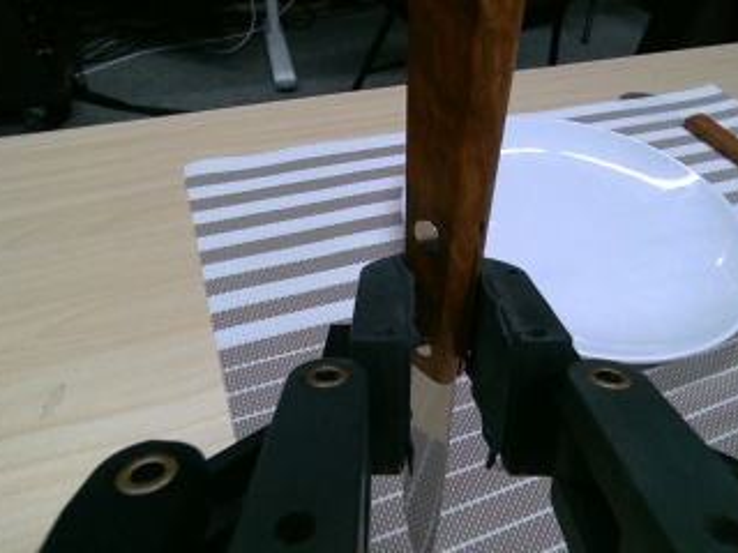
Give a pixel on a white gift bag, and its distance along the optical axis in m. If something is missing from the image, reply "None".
None

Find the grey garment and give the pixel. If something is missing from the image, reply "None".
None

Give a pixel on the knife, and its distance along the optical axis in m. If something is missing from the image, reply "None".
[453, 194], 0.082 m

